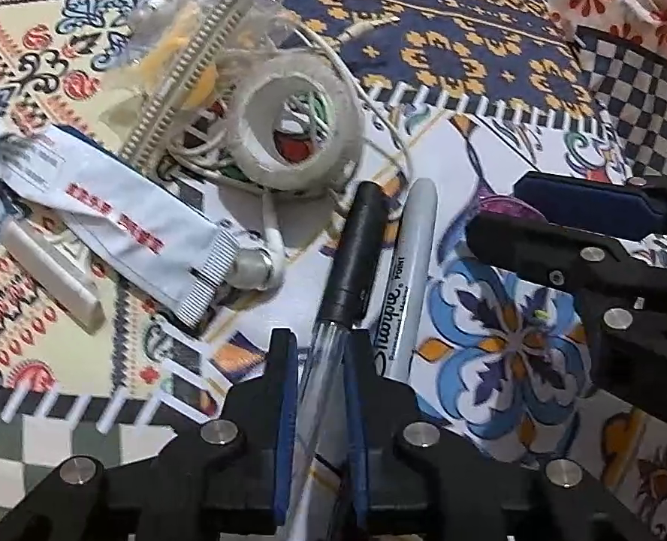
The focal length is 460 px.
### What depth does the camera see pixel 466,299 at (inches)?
Its depth is about 5.9 inches.

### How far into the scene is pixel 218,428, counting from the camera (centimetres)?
Looks like 8.1 centimetres.

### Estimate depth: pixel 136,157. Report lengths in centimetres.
It's about 13.0 centimetres away.

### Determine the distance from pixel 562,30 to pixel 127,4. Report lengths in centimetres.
Estimated: 30.3 centimetres.

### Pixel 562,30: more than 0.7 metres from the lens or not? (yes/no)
no

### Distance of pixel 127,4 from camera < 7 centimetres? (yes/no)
no

